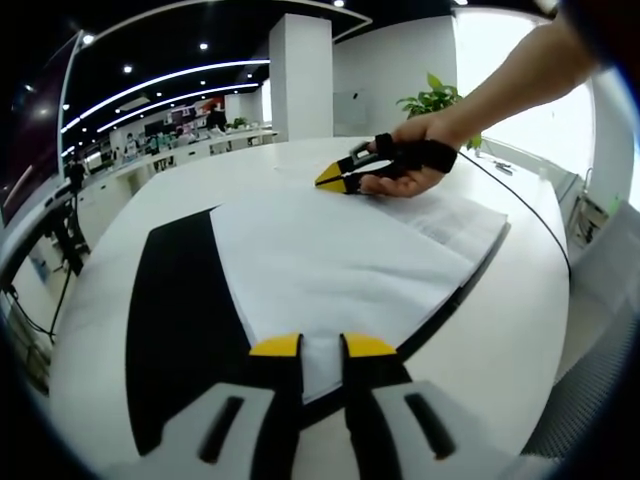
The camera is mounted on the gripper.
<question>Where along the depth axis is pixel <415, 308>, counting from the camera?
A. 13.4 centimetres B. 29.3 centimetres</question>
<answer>A</answer>
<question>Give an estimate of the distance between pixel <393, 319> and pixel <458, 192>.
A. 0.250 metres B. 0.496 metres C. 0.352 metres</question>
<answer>C</answer>
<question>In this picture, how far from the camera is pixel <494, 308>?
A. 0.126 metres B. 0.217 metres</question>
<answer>A</answer>
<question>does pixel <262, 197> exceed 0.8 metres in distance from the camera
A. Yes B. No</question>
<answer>B</answer>
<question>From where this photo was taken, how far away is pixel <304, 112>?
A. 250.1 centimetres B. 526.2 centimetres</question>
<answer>A</answer>
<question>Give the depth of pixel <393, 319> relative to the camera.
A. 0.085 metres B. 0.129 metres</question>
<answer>B</answer>
